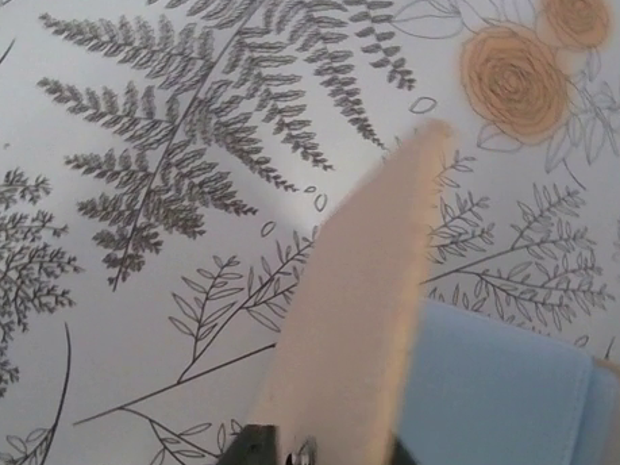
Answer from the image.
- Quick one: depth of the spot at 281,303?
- 150 mm
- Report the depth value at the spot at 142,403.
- 134 mm
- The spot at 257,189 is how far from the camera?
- 155 mm
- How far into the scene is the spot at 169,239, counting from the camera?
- 145 mm
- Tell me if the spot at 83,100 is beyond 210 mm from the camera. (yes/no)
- No
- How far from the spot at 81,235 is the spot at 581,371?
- 119 mm
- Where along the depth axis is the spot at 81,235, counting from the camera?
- 139 mm
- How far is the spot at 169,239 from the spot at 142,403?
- 39 mm
